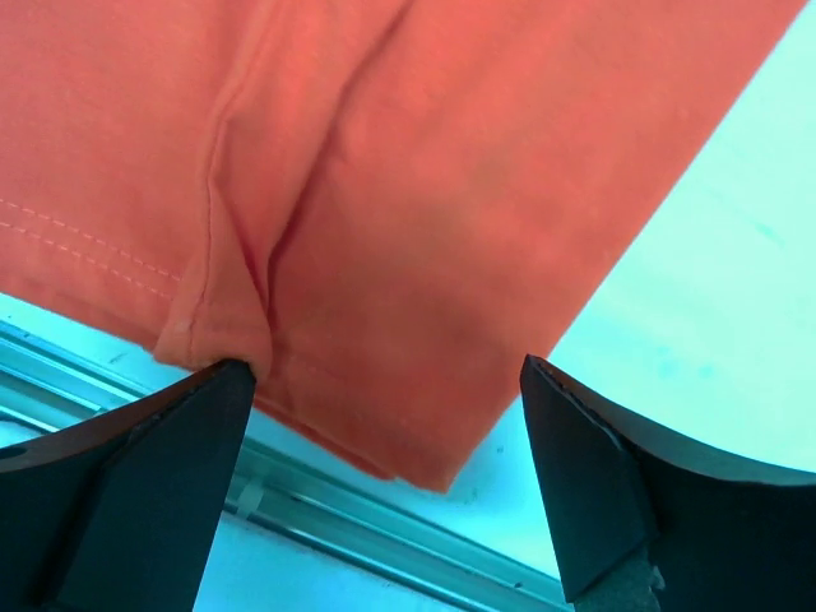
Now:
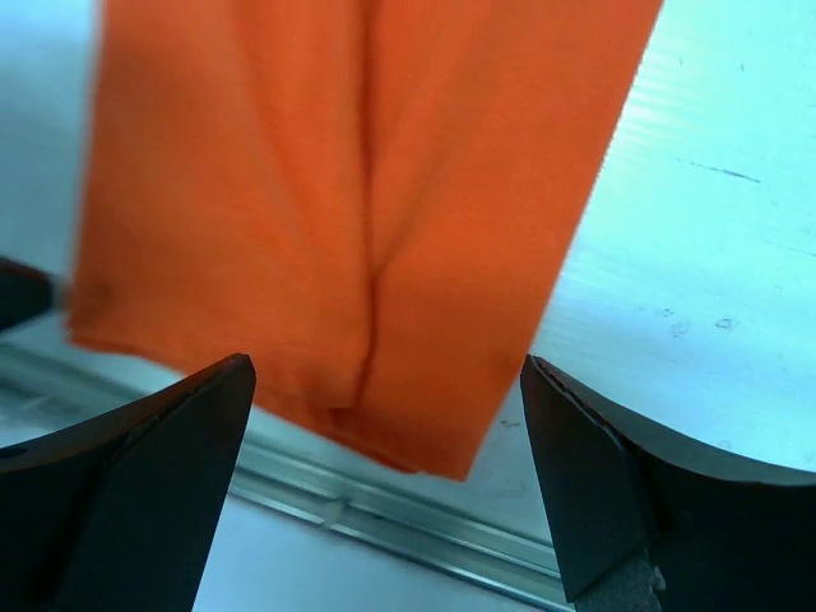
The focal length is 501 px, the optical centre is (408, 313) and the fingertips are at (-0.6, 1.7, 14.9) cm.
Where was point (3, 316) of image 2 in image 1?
out of view
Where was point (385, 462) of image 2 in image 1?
[359, 464]
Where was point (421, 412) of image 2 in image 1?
[411, 415]
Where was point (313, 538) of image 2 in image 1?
[228, 524]
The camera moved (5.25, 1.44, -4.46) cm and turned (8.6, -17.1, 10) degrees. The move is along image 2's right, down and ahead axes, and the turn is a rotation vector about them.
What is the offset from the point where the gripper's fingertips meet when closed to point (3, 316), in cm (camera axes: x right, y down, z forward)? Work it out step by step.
Same point in image 1: out of view, so can't triangulate
Depth ≈ 15.3 cm
Right of the camera ≈ -12.6 cm
Down from the camera ≈ 0.1 cm
Offset = (right, down, depth) − fingertips = (-12.6, 0.1, 15.3) − (-0.6, 1.7, 14.9) = (-12.0, -1.6, 0.4) cm
If I closed now, would that point be between the fingertips? no
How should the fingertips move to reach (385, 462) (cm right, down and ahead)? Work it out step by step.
Same point in image 1: (359, 464)
Lens distortion: small
Without the rotation = (359, 464) rotated by (-8.6, 17.1, -10) degrees = (548, 549)
Parallax in x = 548 − 385 = 163 px
Pixels from centre = 548 − 408 = 140 px
Depth = (focal length × move right − pixels from centre × move ahead) ÷ parallax = (501 × 5.25 − 140 × (-4.46)) ÷ 163 = (2630.25 − (-624.4)) ÷ 163 = 3254.65 ÷ 163 = 20.0 cm
Right of the camera = (x − centre x) × depth ÷ focal length = (385 − 408) × 20.0 ÷ 501 = -0.9 cm
Down from the camera = (y − centre y) × depth ÷ focal length = (462 − 313) × 20.0 ÷ 501 = 5.9 cm
Offset = (right, down, depth) − fingertips = (-0.9, 5.9, 20.0) − (-0.6, 1.7, 14.9) = (-0.3, 4.2, 5.1) cm
If I closed now, would that point be between the fingertips? no
